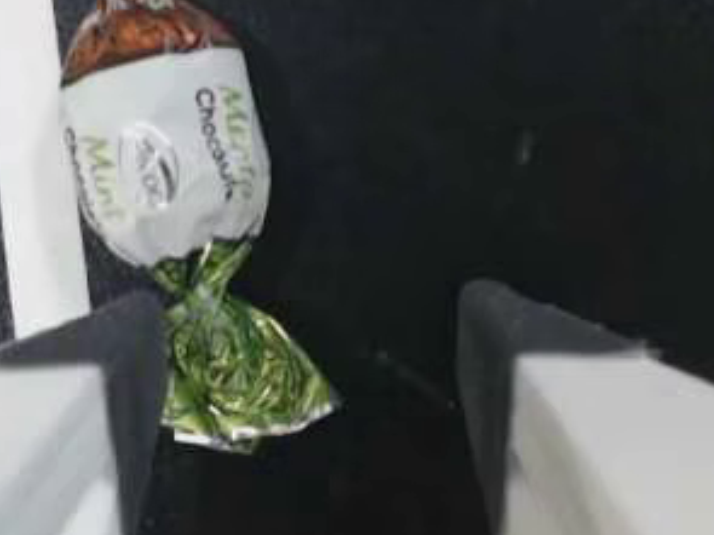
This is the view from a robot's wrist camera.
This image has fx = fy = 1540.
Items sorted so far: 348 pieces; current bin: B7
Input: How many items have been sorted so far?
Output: 348 pieces
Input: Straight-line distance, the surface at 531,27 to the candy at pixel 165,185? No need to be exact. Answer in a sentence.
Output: The estimated distance from the candy at pixel 165,185 to the surface at 531,27 is 4 cm.
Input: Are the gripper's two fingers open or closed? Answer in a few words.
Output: They are open.
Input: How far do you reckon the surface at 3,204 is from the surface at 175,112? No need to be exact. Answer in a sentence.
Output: A straight line from the surface at 3,204 to the surface at 175,112 would be 3 cm long.
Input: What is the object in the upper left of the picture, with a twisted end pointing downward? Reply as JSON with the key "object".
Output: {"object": "wrapped candy"}
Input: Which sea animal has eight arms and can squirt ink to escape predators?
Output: The octopus has eight arms and can squirt ink to escape.
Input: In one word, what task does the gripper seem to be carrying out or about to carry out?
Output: Grasping
